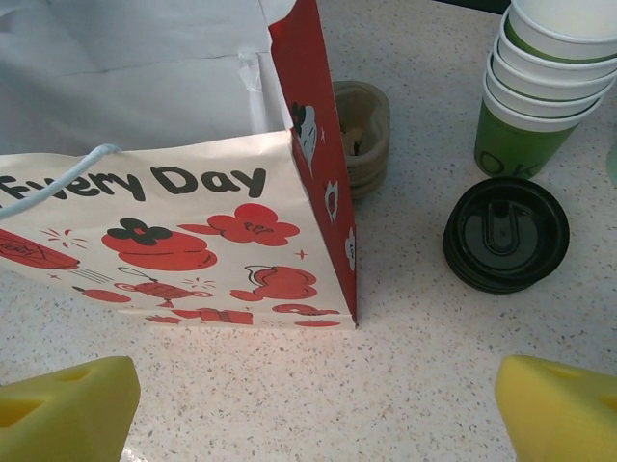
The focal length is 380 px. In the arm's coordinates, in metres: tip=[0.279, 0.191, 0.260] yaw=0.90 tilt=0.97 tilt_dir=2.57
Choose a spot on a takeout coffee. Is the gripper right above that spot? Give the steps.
Takeout coffee: at (504, 233)
Where the gripper would land: (361, 421)
Offset right in the picture ≈ 0.132 m
Offset up in the picture ≈ 0.139 m
Picture right, in the arm's axes = (cos(yaw), sin(yaw)) = (cos(0.90), sin(0.90)) = (0.622, 0.783)
Picture up, in the arm's axes = (-sin(yaw), cos(yaw)) = (-0.783, 0.622)
Move = offset right × picture right + offset up × picture up = 0.132 × (0.622, 0.783) + 0.139 × (-0.783, 0.622) = (-0.027, 0.190) m
New position = tip + move = (0.279, 0.191) + (-0.027, 0.190) = (0.252, 0.381) m
Distance to move = √((-0.027)² + 0.190²) = 0.192 m
Lined up (within 0.02 m)? 0.192 ≥ 0.02, so no
